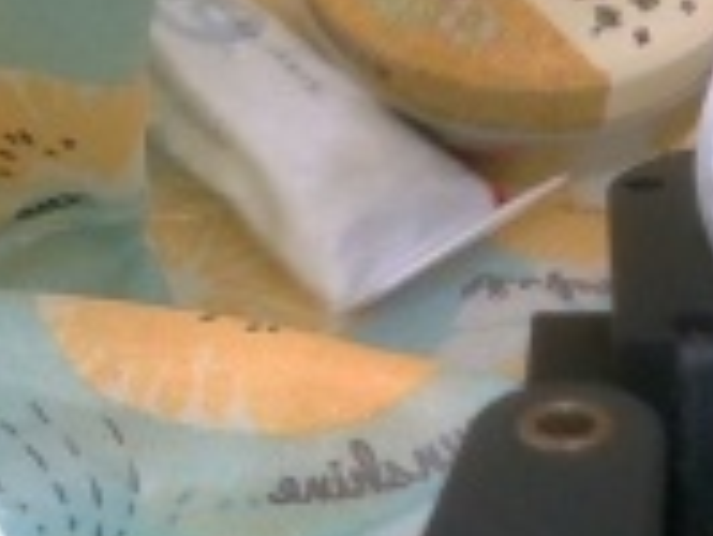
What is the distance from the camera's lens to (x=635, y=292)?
92mm

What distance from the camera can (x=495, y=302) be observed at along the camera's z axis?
0.573 ft

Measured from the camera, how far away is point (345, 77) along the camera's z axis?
189mm

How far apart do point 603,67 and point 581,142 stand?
0.46 inches

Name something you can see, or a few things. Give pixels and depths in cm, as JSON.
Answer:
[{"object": "white packet", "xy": [302, 168], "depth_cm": 18.2}]

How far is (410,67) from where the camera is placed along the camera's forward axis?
179 mm

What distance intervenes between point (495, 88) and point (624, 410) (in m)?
0.10

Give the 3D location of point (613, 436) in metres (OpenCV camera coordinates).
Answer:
(0.017, 0.011, 0.077)

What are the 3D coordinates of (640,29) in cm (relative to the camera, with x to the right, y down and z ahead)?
(4.3, -3.7, 17.7)

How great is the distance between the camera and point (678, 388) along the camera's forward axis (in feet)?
0.28

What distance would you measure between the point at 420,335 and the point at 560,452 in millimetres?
98

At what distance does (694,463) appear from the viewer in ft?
0.28

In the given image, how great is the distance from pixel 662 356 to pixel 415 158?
10.0cm

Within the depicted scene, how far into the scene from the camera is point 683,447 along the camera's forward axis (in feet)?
0.28

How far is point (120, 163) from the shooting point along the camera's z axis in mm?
188
